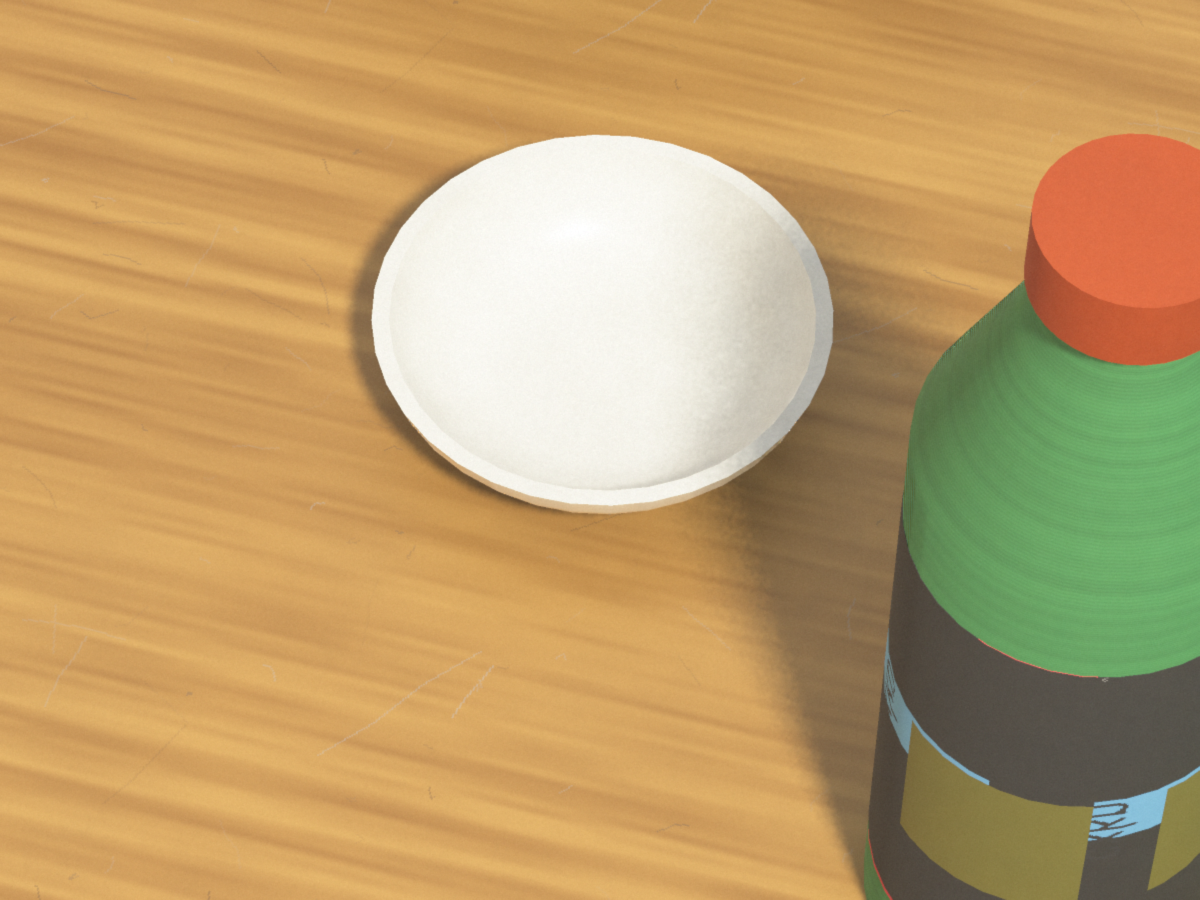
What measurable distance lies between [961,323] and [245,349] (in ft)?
0.416

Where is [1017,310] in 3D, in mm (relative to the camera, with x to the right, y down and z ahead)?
(58, -19, 703)

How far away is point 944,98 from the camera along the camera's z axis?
0.922 m

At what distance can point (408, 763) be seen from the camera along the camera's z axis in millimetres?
838

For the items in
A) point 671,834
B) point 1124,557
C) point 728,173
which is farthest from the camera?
point 728,173

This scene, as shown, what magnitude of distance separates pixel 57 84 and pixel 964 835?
25.0 centimetres

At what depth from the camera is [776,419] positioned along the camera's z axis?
0.861 m

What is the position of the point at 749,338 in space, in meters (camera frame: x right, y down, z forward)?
(0.026, -0.020, 0.883)

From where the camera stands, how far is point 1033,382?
69.8cm

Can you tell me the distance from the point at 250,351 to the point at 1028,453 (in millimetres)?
222

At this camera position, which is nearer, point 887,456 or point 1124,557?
point 1124,557

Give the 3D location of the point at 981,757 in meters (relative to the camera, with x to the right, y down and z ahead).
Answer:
(0.057, 0.046, 0.751)

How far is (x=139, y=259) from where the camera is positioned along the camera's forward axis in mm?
898

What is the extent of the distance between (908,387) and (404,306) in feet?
0.295

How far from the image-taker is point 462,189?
34.77 inches

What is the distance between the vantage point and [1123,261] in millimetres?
679

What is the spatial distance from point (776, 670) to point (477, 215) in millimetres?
101

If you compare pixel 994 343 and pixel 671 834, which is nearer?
pixel 994 343

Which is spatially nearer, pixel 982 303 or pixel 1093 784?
pixel 1093 784

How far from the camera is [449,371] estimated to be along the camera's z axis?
87.8cm

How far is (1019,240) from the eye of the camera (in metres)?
0.903

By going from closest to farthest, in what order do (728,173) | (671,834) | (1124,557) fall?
1. (1124,557)
2. (671,834)
3. (728,173)
